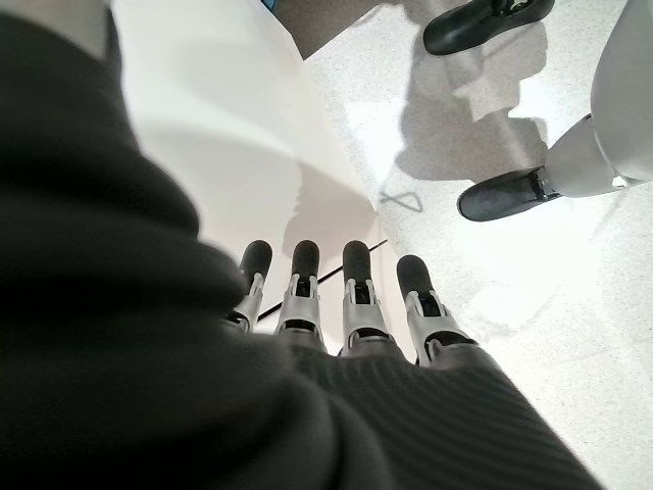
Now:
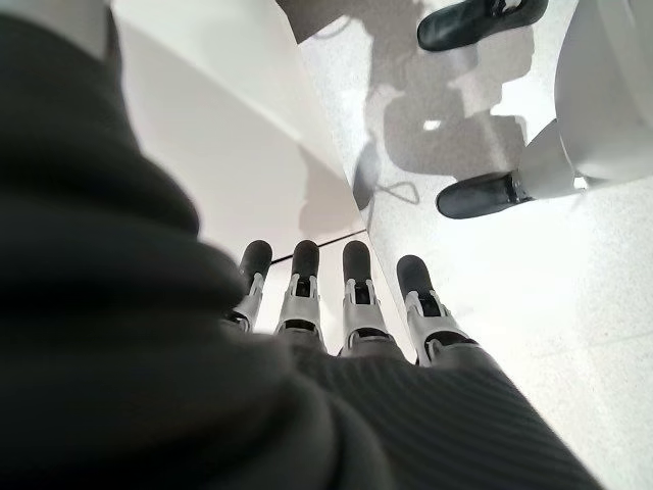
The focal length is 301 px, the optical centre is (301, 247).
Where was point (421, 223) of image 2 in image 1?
[444, 227]
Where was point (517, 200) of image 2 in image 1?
[545, 197]
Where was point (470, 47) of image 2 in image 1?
[480, 47]
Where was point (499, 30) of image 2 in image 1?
[509, 27]
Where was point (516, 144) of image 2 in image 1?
[537, 140]
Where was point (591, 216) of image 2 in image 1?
[623, 208]
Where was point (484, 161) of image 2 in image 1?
[504, 160]
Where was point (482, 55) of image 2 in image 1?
[492, 54]
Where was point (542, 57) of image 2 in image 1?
[555, 51]
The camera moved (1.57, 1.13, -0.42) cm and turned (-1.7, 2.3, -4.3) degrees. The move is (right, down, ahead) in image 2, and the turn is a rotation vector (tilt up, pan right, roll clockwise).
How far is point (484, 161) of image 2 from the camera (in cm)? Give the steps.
In image 1: (504, 160)
Lens distortion: small
Without the rotation = (504, 160) rotated by (1.7, -2.3, 4.3) degrees = (495, 167)
Parallax in x = 495 - 484 = 11 px
Pixels from centre = 495 - 301 = 194 px
Depth = (focal length × move right - pixels from centre × move ahead) / parallax = (301 × 1.57 - 194 × (-0.42)) / 11 = (472.57 - (-81.48)) / 11 = 554.05 / 11 = 50.4 cm
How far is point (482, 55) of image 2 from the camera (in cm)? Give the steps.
In image 1: (492, 54)
Lens distortion: small
Without the rotation = (492, 54) rotated by (1.7, -2.3, 4.3) degrees = (493, 61)
Parallax in x = 493 - 482 = 11 px
Pixels from centre = 493 - 301 = 192 px
Depth = (focal length × move right - pixels from centre × move ahead) / parallax = (301 × 1.57 - 192 × (-0.42)) / 11 = (472.57 - (-80.64)) / 11 = 553.21 / 11 = 50.3 cm
